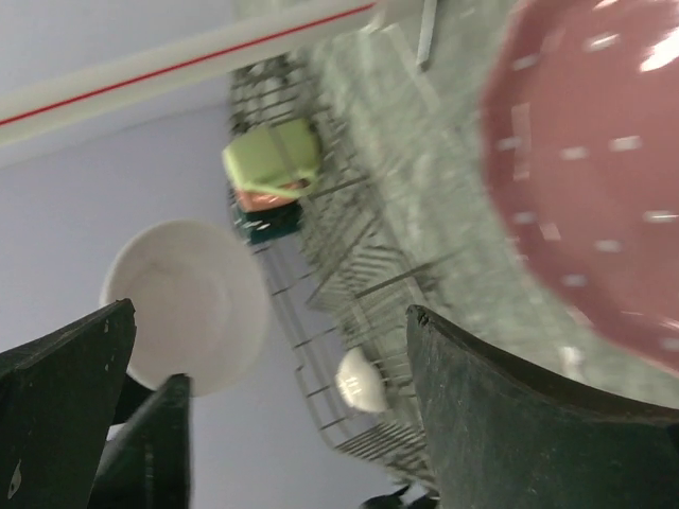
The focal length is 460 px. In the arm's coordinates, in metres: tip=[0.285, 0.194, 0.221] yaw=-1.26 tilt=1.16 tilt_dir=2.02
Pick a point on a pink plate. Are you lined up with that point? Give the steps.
Pink plate: at (603, 108)
Going straight down, the gripper lands at: (662, 154)
Offset right in the picture ~ -0.030 m
Offset up in the picture ~ 0.002 m
Picture right, in the arm's axes = (cos(yaw), sin(yaw)) = (cos(-1.26), sin(-1.26)) = (0.306, -0.952)
Picture up, in the arm's axes = (-sin(yaw), cos(yaw)) = (0.952, 0.306)
Move = offset right * picture right + offset up * picture up = -0.030 * (0.306, -0.952) + 0.002 * (0.952, 0.306) = (-0.007, 0.029) m
New position = tip + move = (0.285, 0.194) + (-0.007, 0.029) = (0.278, 0.223) m
Length of the move = sqrt((-0.007)**2 + 0.029**2) = 0.030 m
Lined up (within 0.02 m)? 0.030 >= 0.02, so no
